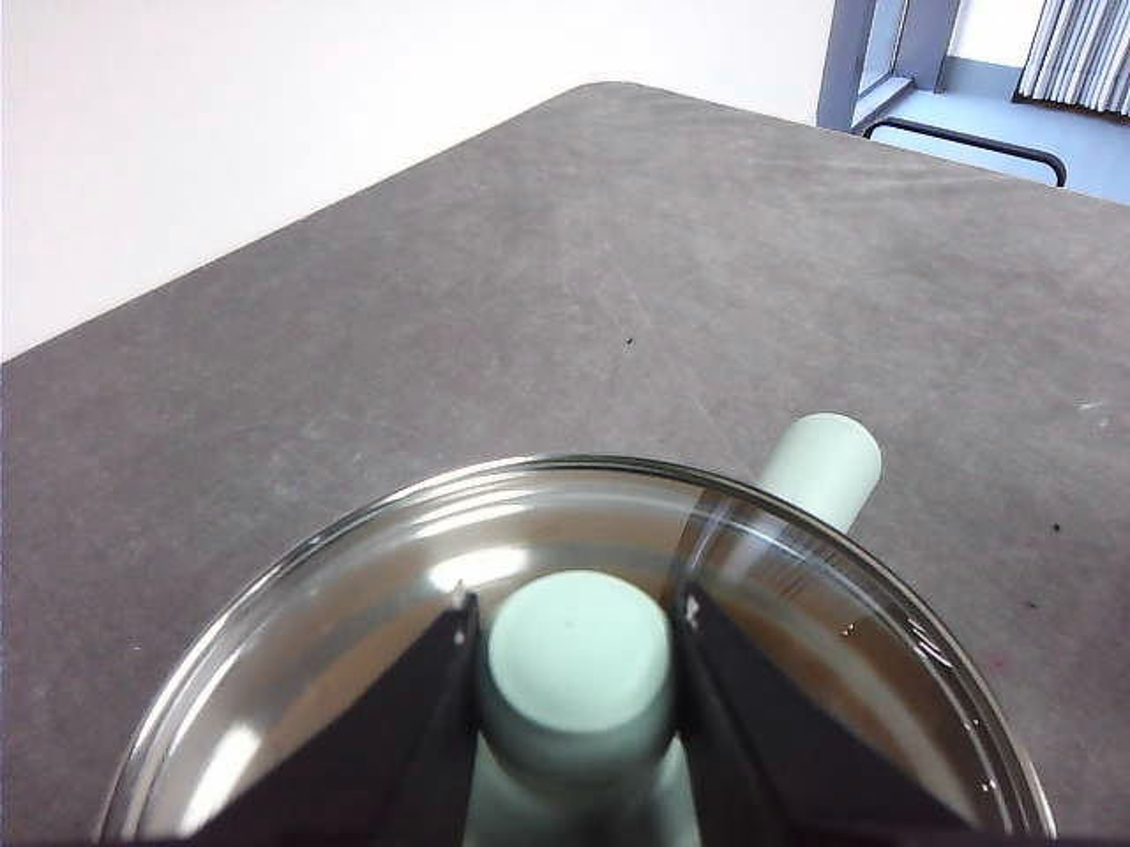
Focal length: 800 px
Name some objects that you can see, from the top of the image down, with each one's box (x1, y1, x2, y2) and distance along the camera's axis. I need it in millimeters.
1. light green cylinder: [757, 413, 881, 533], 243 mm
2. light green cylinder: [480, 570, 674, 791], 109 mm

